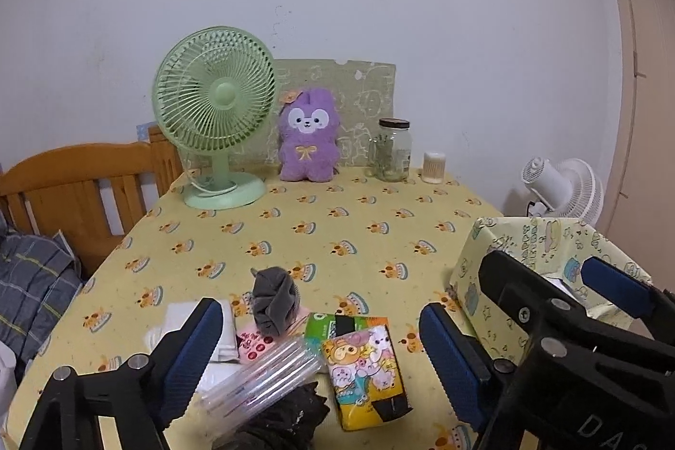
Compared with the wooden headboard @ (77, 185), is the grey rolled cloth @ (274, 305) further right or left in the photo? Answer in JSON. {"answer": "right"}
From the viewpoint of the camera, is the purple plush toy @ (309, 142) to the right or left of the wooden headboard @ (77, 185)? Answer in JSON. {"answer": "right"}
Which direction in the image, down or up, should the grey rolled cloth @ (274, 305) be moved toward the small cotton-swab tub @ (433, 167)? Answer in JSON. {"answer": "up"}
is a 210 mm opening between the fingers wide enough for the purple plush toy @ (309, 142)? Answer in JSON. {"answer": true}
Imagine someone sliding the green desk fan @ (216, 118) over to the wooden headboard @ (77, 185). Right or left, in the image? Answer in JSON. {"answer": "left"}
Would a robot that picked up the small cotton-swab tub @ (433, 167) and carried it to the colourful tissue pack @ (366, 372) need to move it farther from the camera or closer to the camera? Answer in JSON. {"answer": "closer"}
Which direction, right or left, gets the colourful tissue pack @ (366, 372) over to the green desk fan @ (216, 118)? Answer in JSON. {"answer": "left"}
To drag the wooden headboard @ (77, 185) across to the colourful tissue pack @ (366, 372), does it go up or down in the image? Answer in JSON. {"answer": "down"}
